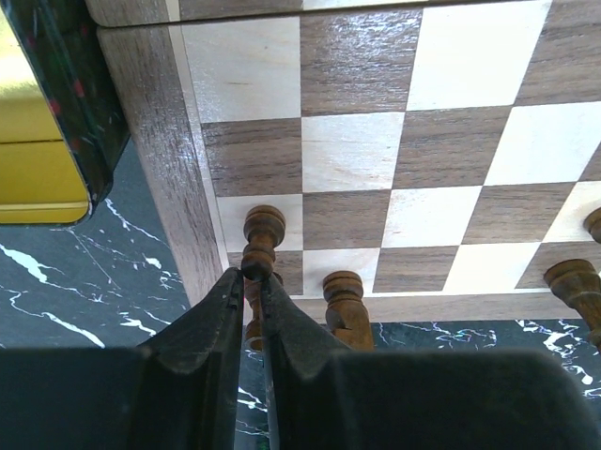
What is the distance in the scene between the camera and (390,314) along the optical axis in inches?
7.79

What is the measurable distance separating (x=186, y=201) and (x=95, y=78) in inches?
2.04

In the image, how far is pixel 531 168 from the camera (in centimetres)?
14.1

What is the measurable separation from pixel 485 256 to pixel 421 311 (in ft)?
0.139

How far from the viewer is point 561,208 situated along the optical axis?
0.154 m

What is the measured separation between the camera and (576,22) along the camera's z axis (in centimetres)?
10.9

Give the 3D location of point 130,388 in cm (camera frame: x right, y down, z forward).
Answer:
(-1.5, 1.5, 3.4)

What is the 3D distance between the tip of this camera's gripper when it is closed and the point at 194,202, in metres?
0.034

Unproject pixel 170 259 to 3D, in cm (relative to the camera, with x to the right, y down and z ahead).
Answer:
(-6.6, 1.7, 20.1)

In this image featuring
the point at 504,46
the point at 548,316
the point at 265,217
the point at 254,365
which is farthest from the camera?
the point at 254,365

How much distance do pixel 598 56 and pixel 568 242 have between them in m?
0.077

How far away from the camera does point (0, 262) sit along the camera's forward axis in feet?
0.648

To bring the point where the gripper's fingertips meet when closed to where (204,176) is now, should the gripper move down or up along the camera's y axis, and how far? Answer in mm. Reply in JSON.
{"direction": "up", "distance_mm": 36}

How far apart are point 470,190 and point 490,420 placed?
0.125 m

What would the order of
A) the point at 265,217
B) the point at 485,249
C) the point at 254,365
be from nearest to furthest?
the point at 265,217 < the point at 485,249 < the point at 254,365

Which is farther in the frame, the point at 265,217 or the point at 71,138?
the point at 265,217

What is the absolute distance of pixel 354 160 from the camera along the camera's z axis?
5.30 inches

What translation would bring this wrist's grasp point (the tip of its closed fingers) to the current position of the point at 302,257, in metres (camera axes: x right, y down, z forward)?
(0.019, -0.006, 0.019)

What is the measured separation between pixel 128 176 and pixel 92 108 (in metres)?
0.066

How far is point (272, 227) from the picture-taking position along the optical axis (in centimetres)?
14.8

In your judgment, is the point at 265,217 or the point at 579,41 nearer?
the point at 579,41

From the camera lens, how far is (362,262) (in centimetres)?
17.1

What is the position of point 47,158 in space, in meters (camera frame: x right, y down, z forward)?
(-0.092, -0.024, 0.138)

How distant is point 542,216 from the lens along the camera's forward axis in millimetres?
156

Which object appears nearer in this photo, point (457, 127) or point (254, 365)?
point (457, 127)

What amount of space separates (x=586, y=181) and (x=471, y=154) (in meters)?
0.043

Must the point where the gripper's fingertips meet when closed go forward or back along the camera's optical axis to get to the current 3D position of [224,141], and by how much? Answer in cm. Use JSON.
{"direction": "back", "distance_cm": 2.1}
